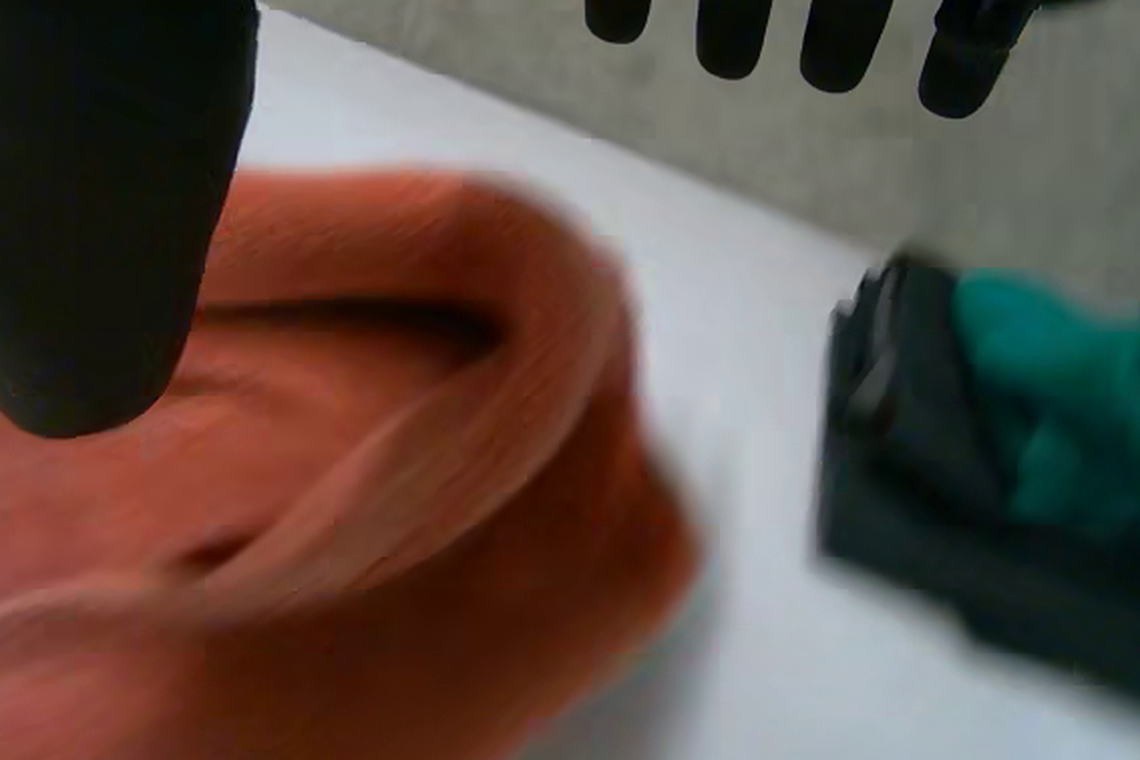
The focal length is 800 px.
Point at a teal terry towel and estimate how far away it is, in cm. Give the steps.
Location: (1106, 413)
Edges: (1076, 529), (1113, 321)
Size in pixels = √((1113 - 1076)² + (529 - 321)²) = 211 px
Actual size ≈ 8.2 cm
Distance = focal length · actual size / size in pixels = 800 · 8.2 / 211 = 31.1 cm
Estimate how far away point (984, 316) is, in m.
0.384
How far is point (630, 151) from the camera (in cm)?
71.1
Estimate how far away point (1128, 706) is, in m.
0.284
